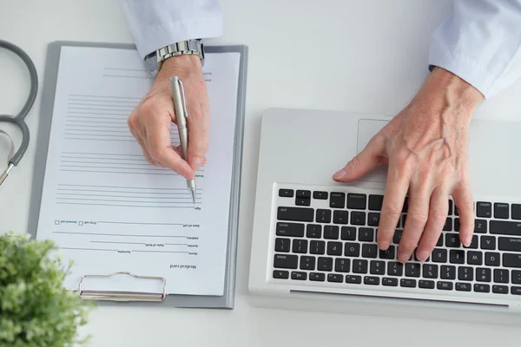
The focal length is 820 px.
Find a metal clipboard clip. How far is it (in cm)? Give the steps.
Location: (122, 293)
Opposite edges: (78, 290), (166, 291)
Apparent size = sqrt((166 - 78)^2 + (291 - 290)^2) = 88 px
True size: about 9.7 cm
Depth = focal length * true size / apparent size = 820 * 9.7 / 88 = 90.4 cm
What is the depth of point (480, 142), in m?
0.914
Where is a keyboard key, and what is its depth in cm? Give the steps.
Location: (295, 214)
Opposite edges: (277, 213), (313, 215)
Apparent size = sqrt((313 - 277)^2 + (215 - 213)^2) = 36 px
True size: about 4.0 cm
Depth = focal length * true size / apparent size = 820 * 4.0 / 36 = 91.1 cm
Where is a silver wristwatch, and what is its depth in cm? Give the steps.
Location: (174, 51)
Opposite edges: (145, 62), (202, 44)
Apparent size = sqrt((202 - 145)^2 + (62 - 44)^2) = 60 px
True size: about 7.1 cm
Depth = focal length * true size / apparent size = 820 * 7.1 / 60 = 97.0 cm
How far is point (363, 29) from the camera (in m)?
0.990
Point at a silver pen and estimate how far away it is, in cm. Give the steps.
Location: (182, 125)
Opposite edges: (175, 76), (194, 203)
Apparent size = sqrt((194 - 175)^2 + (203 - 76)^2) = 128 px
True size: about 13.9 cm
Depth = focal length * true size / apparent size = 820 * 13.9 / 128 = 89.0 cm
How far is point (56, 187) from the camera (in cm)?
95.8
